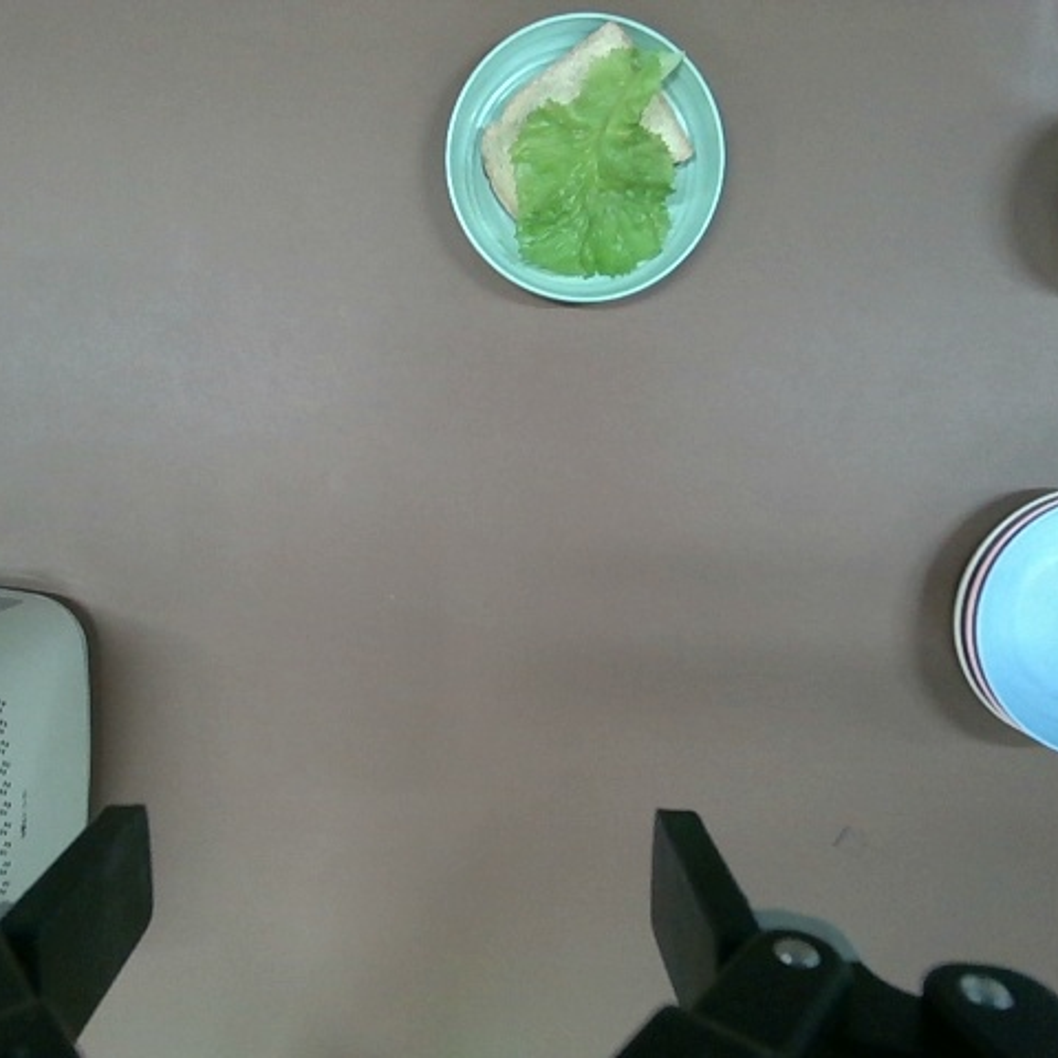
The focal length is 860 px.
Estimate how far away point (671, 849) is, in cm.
13.6
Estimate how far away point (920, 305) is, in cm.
63.7
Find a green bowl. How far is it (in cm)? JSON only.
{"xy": [514, 65], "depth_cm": 60.5}
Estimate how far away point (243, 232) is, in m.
0.628
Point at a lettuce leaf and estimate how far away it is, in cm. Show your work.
Pixel: (591, 170)
Edge pixels: (586, 274), (598, 61)
Size in pixels = √((598 - 586)² + (274 - 61)²) = 213 px
Actual size ≈ 14.3 cm
Depth = focal length × actual size / size in pixels = 860 × 14.3 / 213 = 57.7 cm
